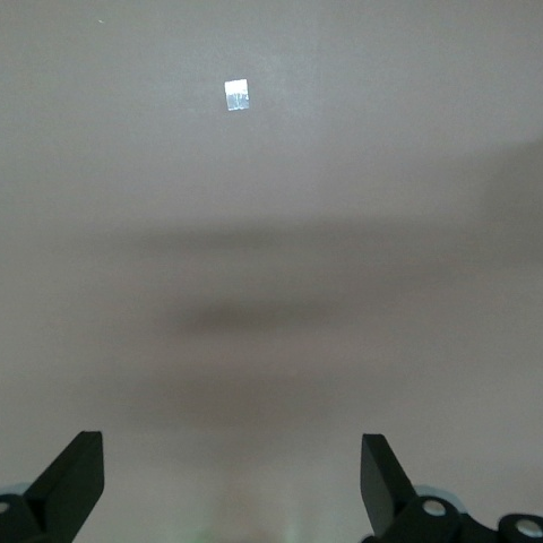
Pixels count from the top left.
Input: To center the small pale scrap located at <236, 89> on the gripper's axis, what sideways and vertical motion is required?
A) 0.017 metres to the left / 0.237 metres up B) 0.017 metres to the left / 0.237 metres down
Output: A)
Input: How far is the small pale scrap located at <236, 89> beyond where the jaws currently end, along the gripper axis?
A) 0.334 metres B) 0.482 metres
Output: A)
